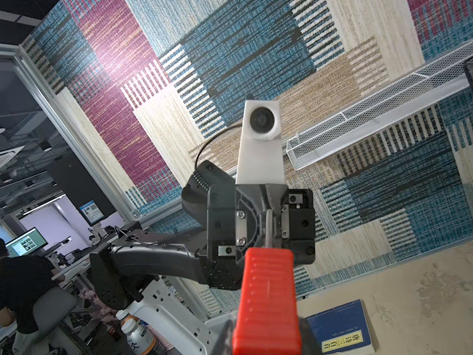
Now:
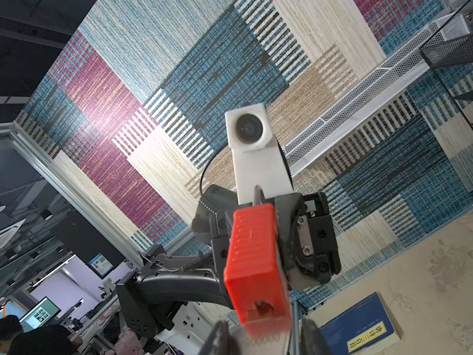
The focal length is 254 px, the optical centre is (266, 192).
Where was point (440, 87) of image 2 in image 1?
out of view
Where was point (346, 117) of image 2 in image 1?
[368, 118]
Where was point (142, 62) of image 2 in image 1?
[165, 10]
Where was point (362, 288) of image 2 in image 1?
[346, 292]
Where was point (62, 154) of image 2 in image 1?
[66, 91]
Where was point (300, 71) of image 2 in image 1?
[331, 58]
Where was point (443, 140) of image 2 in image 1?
[462, 164]
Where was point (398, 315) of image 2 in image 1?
[377, 328]
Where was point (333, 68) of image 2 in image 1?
[366, 62]
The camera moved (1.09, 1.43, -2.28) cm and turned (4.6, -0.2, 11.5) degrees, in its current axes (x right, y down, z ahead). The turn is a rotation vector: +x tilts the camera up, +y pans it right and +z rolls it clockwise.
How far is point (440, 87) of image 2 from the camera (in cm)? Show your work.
Match in image 1: out of view, so can't triangulate
Estimated depth ≈ 60.7 cm
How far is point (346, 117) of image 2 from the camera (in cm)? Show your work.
Match in image 1: (368, 118)
Lens distortion: small, but non-square pixels can throw off triangulation
Estimated depth ≈ 56.7 cm
